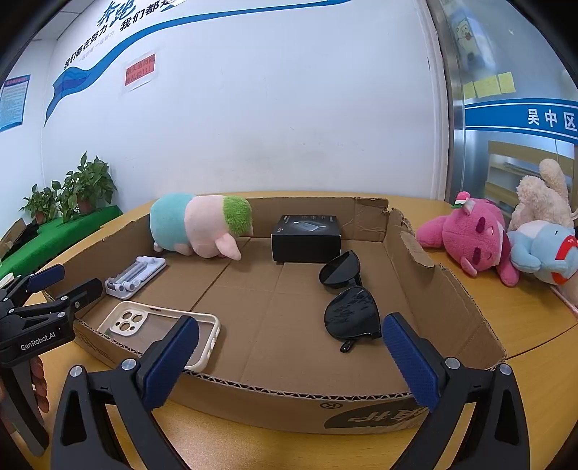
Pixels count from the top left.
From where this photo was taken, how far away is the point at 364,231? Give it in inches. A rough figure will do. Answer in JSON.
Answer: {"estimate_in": 15}
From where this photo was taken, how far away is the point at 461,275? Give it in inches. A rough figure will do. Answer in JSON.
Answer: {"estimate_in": 11}
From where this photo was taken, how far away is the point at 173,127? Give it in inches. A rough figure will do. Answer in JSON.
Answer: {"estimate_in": 32}
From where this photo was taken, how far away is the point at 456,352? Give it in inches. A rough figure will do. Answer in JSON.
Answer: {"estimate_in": 5}
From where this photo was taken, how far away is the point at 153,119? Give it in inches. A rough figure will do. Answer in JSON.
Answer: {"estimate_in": 31}
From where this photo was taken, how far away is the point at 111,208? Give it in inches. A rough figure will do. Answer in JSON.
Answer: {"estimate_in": 38}
